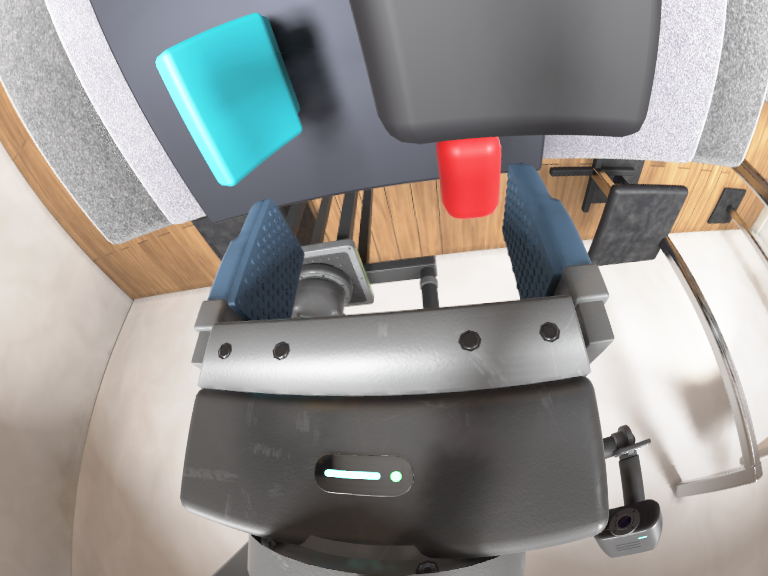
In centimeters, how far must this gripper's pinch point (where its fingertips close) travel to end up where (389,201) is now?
149.5

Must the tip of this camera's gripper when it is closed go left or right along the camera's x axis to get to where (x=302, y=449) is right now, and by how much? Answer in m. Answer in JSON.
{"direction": "left", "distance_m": 0.020}

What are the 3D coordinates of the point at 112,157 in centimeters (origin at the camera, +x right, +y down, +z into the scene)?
(-65.4, -31.5, 49.8)

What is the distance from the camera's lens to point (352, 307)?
175.8cm

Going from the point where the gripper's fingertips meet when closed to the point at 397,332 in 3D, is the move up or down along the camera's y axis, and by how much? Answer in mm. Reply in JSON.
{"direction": "down", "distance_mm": 42}

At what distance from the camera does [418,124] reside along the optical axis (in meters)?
0.081

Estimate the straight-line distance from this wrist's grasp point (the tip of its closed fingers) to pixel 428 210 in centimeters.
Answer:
154.4

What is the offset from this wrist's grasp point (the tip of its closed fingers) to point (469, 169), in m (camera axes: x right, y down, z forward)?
(0.072, -0.072, 0.125)

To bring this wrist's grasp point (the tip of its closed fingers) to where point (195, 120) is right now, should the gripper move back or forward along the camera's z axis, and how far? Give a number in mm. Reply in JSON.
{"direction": "forward", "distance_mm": 89}

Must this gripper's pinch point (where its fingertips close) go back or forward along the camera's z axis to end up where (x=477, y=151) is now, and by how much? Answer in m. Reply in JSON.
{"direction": "forward", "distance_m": 0.112}

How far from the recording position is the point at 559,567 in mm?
746

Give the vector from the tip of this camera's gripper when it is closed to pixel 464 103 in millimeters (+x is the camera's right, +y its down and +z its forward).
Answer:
(19, -20, -52)

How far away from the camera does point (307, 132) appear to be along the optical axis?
42.5 centimetres

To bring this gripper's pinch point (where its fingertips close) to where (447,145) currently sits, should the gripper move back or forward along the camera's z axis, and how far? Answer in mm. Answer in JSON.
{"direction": "forward", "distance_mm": 116}

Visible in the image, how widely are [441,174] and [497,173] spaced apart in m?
0.053

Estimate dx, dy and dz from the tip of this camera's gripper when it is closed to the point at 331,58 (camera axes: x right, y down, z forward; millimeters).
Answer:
(-74, -276, 206)

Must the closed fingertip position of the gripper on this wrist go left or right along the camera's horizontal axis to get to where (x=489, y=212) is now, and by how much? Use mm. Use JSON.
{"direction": "right", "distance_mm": 103}

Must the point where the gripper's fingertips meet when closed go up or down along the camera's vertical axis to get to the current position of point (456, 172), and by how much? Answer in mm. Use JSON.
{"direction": "up", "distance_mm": 70}

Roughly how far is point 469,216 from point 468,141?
0.082 meters

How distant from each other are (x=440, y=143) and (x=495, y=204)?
84 mm
